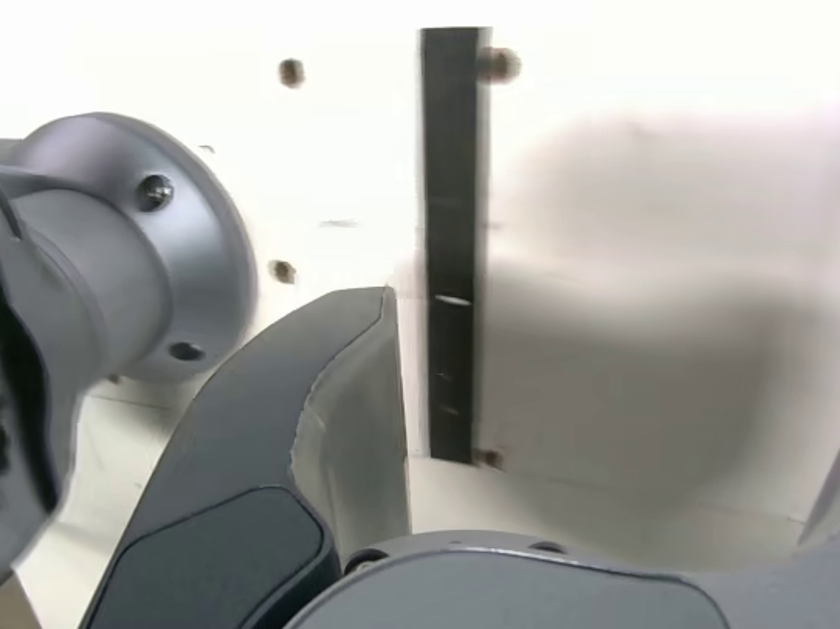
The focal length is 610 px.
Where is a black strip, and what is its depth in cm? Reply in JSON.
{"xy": [450, 50], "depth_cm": 16.7}
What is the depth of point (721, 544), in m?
0.215
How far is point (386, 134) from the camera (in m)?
0.183
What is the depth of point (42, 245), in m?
0.175
